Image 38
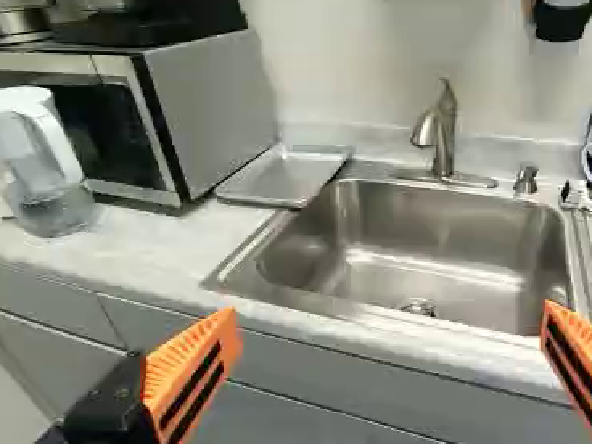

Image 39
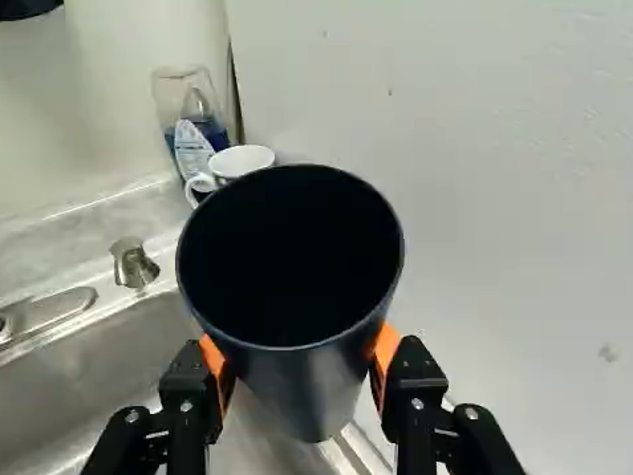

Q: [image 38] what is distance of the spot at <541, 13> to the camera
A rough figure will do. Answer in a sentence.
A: Seen from the camera, the spot at <541, 13> lies at a depth of 62 cm.
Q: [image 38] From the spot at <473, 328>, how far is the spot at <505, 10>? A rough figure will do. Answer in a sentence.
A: The distance of the spot at <473, 328> from the spot at <505, 10> is about 66 cm.
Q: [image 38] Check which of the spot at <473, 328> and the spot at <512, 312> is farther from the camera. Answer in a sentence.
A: Out of the spot at <473, 328> and the spot at <512, 312>, the one further from the camera is the spot at <512, 312>.
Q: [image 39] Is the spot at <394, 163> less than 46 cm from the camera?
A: Yes.
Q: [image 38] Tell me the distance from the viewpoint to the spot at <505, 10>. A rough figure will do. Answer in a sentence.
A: The estimated depth of the spot at <505, 10> from the camera is 72 cm.
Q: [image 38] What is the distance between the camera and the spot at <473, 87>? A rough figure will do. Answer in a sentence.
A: The spot at <473, 87> sits 82 cm from the camera.
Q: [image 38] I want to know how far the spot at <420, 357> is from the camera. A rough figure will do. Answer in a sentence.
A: The photo places the spot at <420, 357> at a depth of 51 cm.
